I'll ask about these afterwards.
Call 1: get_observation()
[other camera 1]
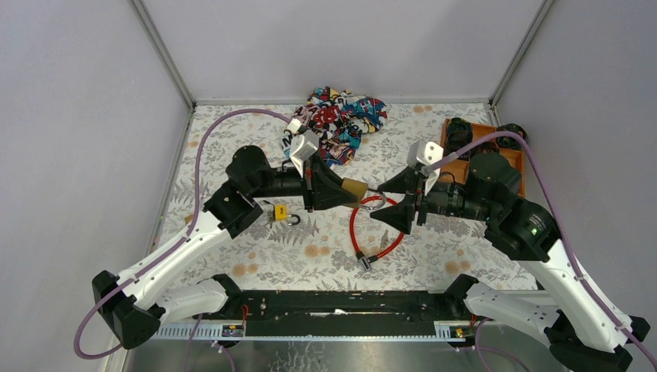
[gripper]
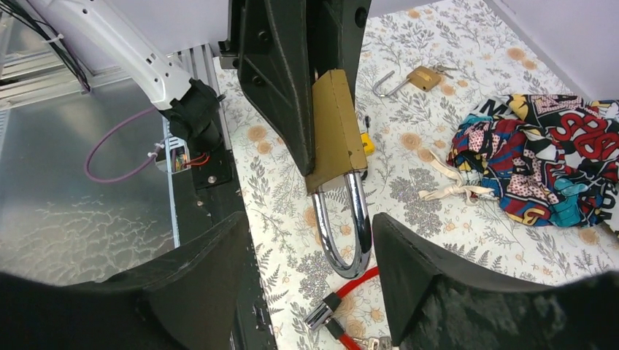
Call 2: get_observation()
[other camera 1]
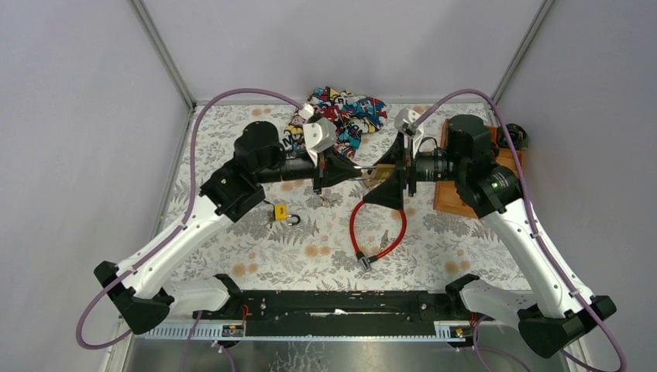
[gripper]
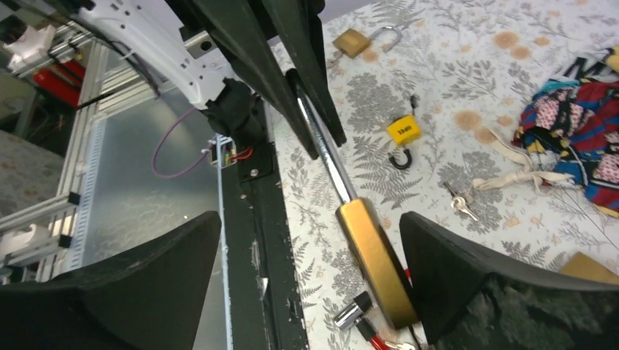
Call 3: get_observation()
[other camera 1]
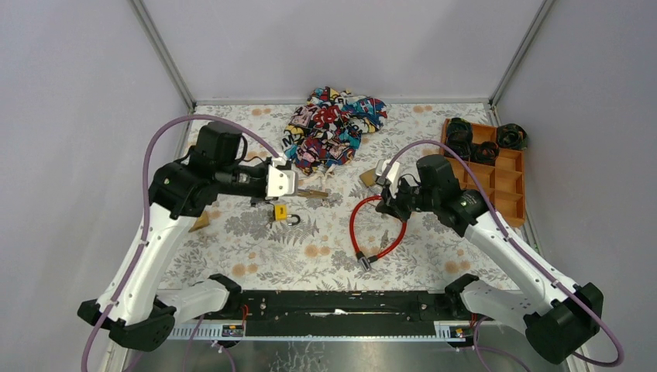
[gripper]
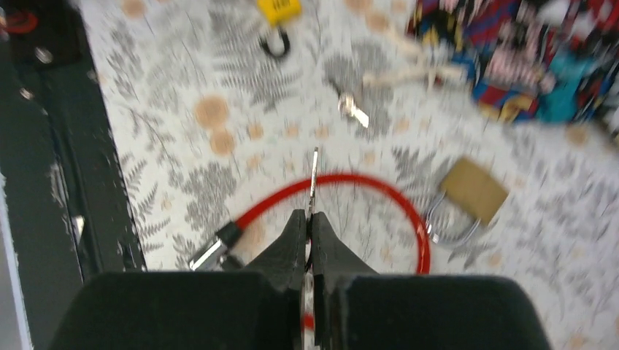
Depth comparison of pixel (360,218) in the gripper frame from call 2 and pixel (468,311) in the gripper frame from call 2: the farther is pixel (360,218) in the gripper frame from call 2.
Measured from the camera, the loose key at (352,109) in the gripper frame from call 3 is 37.5 cm away.
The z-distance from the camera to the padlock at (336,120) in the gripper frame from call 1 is 14.6 cm.
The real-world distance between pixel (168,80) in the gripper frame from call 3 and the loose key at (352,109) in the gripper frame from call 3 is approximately 22.1 cm.
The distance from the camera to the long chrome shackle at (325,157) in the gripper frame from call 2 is 12.3 cm.
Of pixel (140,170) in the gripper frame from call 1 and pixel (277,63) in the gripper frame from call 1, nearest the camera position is pixel (277,63) in the gripper frame from call 1.
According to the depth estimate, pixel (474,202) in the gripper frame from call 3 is 34.2 cm from the camera.
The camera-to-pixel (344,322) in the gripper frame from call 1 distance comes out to 46.3 cm.
